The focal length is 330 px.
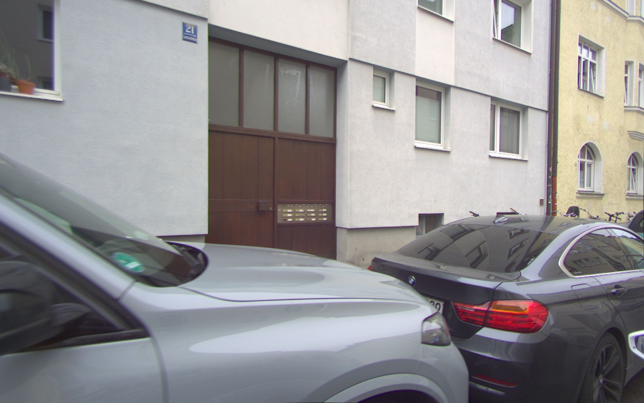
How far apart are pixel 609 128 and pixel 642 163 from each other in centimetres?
331

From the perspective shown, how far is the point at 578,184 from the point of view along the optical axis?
11.4 m

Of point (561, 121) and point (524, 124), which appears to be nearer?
point (524, 124)

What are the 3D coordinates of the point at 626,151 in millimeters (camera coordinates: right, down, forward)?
(11960, -1979, 13080)

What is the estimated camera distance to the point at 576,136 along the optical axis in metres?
10.8

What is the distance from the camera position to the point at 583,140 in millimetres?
11239

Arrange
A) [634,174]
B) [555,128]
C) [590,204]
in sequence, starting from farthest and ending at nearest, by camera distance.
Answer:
[634,174], [590,204], [555,128]

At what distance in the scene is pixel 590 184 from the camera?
1171 centimetres

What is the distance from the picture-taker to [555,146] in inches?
399

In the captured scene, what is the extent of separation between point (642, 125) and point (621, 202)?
3554mm

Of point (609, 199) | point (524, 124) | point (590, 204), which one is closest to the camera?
point (524, 124)

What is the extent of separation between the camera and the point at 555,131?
10.1m

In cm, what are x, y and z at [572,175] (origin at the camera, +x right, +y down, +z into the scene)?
(805, -90, 1072)

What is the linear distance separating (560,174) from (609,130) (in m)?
3.93

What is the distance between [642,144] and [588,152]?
13.8 ft

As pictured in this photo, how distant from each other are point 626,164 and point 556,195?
613cm

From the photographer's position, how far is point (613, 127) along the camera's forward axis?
39.9ft

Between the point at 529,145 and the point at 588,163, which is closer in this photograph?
the point at 529,145

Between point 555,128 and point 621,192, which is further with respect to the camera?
point 621,192

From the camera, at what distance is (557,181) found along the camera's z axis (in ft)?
33.4

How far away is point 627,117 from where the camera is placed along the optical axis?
1257 cm

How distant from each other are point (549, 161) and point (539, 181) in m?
0.80

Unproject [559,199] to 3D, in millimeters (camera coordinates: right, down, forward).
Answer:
(7290, -139, 10257)
